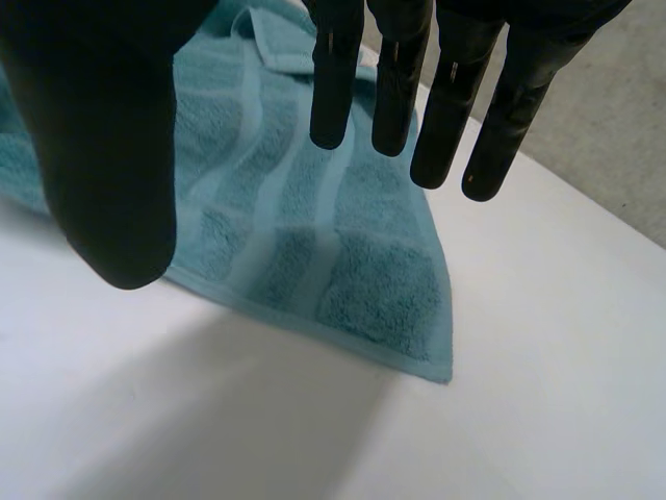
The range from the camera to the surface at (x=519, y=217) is 48 centimetres.
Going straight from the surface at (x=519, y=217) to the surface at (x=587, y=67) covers 26 centimetres.
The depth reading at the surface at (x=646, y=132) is 54 centimetres.
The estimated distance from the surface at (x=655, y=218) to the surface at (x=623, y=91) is 18 centimetres.
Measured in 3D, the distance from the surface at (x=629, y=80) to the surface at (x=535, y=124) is 12 centimetres.
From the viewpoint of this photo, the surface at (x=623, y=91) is 54 centimetres away.
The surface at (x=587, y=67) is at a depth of 56 centimetres.
